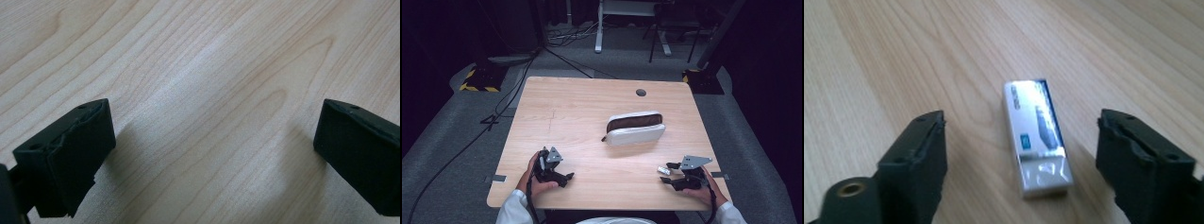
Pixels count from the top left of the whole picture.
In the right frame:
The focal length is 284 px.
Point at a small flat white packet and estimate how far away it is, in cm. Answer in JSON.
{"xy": [1035, 125], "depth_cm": 10.2}
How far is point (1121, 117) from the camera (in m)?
0.085
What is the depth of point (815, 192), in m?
0.102
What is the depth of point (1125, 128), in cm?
7.8
